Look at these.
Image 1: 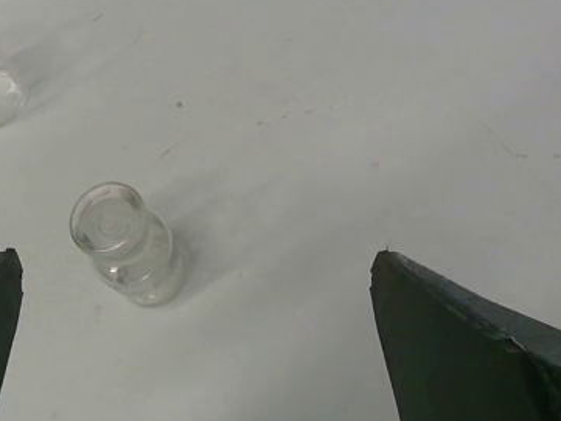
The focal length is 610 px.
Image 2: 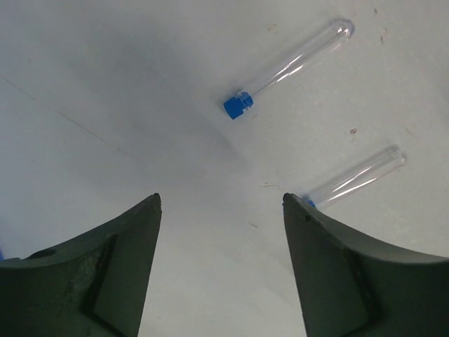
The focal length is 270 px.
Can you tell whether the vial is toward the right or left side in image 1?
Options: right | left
left

